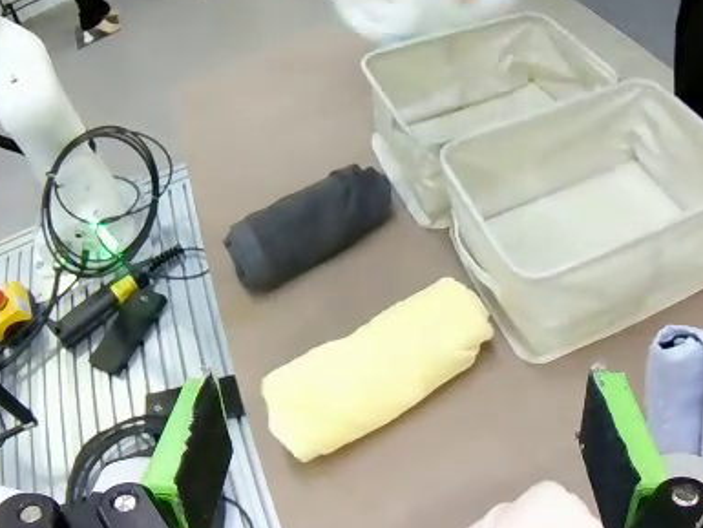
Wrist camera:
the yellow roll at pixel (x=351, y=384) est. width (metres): 0.09
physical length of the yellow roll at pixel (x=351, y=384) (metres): 0.24
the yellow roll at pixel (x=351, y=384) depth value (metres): 0.60
